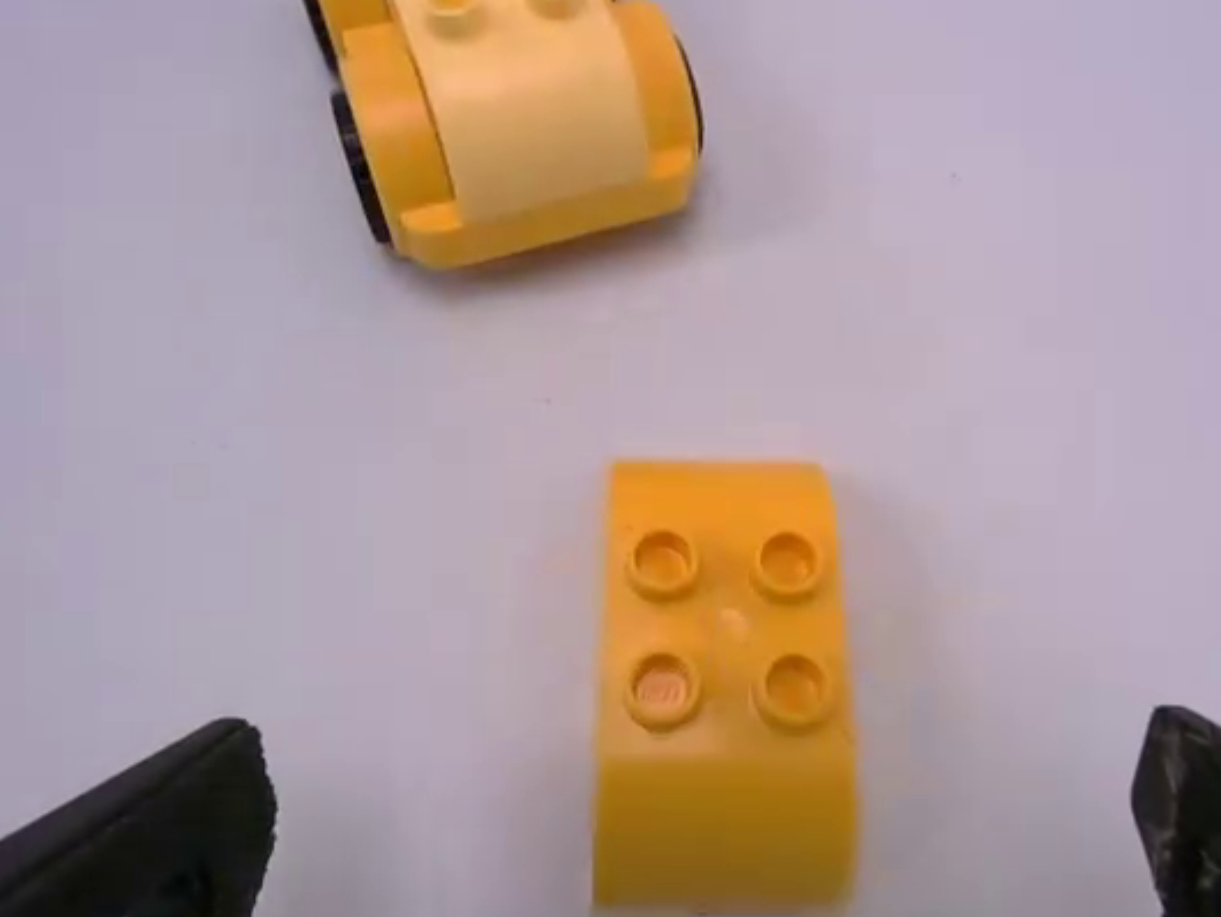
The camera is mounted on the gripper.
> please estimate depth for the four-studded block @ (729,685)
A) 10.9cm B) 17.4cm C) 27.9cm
A
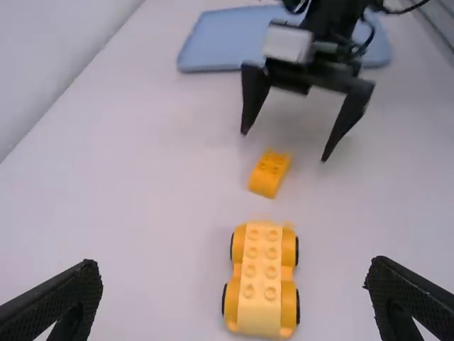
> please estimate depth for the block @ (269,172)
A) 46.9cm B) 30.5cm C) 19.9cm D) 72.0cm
B
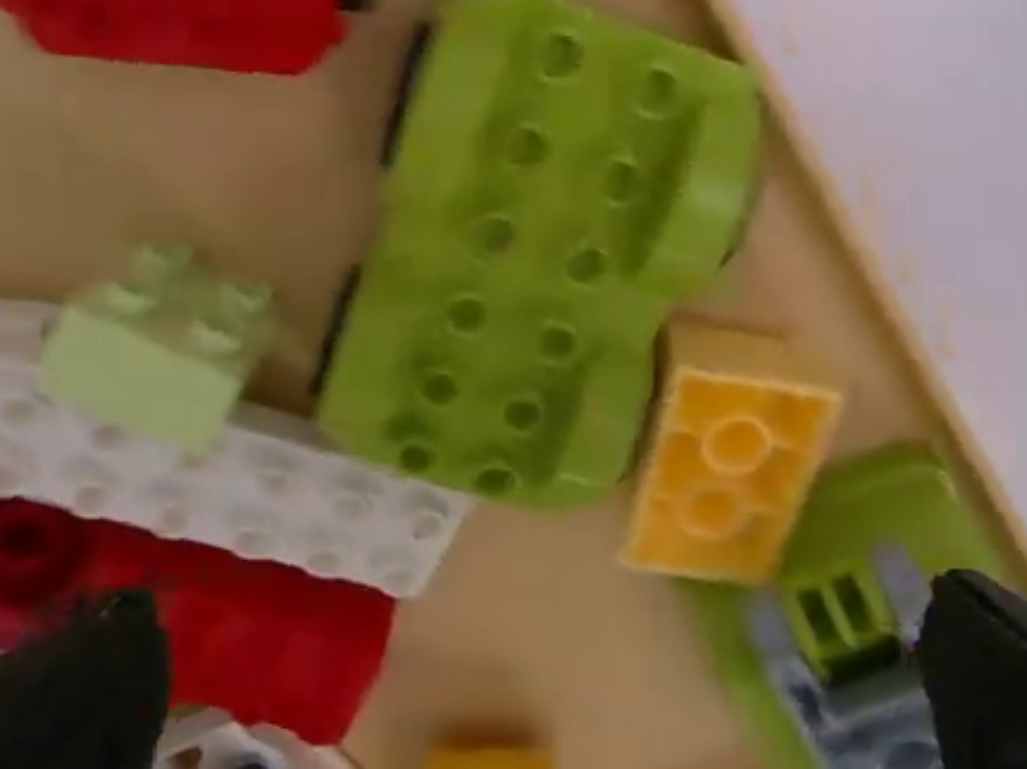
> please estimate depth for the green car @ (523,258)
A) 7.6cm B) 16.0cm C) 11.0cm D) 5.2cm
B
